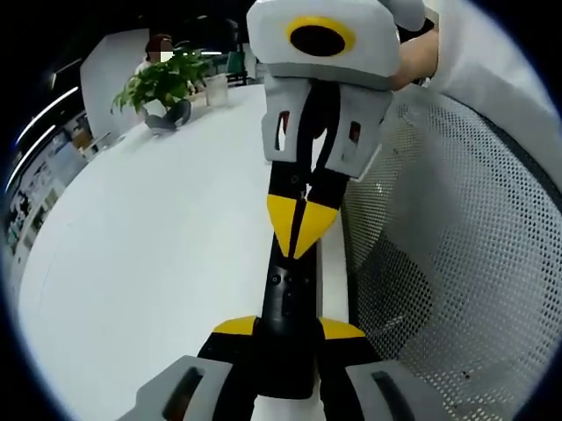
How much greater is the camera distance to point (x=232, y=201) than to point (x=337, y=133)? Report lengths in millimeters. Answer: 119 millimeters
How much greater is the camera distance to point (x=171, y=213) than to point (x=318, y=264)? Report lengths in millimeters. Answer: 45 millimeters
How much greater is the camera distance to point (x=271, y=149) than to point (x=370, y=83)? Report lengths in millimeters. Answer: 39 millimeters
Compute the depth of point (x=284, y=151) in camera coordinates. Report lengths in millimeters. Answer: 113 millimeters
